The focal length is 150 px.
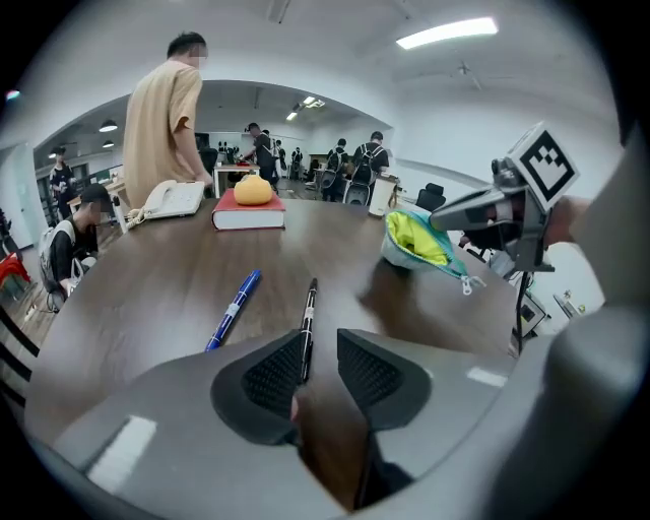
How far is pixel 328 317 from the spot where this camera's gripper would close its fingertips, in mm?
72

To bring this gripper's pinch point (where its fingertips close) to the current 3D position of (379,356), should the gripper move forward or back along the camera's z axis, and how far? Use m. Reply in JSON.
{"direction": "back", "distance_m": 0.042}

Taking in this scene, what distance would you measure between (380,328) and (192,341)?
0.21 meters

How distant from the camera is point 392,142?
2.75m

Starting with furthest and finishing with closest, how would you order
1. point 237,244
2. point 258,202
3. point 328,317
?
1. point 258,202
2. point 237,244
3. point 328,317

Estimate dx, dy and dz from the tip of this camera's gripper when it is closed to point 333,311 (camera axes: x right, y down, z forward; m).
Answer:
(0.009, 0.015, 0.078)

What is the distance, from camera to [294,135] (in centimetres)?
505.8

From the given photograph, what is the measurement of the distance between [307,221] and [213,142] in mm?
6217

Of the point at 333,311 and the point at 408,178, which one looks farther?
the point at 408,178

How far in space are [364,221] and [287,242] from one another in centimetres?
33.5

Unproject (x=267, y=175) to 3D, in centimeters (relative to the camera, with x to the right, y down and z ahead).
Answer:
(-107.4, -169.4, 283.8)

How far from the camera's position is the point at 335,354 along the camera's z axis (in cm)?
14.0

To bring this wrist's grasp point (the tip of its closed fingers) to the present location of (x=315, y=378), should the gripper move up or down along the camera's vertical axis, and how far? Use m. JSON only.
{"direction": "down", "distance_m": 0.056}

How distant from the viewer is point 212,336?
0.12 m

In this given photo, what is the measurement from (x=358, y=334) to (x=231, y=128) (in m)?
6.71

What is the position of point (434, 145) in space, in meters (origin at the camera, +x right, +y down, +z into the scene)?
(2.073, -2.034, 2.022)

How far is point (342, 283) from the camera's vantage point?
23.6cm

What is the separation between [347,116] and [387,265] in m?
5.53

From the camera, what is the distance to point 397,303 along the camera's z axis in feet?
0.71

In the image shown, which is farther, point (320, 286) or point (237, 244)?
point (237, 244)

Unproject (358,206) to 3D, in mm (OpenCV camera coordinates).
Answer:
(196, -263, 757)

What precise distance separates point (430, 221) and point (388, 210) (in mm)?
542

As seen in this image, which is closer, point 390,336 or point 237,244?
point 390,336

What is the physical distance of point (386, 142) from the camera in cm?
288.9

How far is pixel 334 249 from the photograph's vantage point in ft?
1.07

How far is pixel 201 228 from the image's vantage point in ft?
1.03

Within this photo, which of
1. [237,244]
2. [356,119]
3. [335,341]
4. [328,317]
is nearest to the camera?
[335,341]
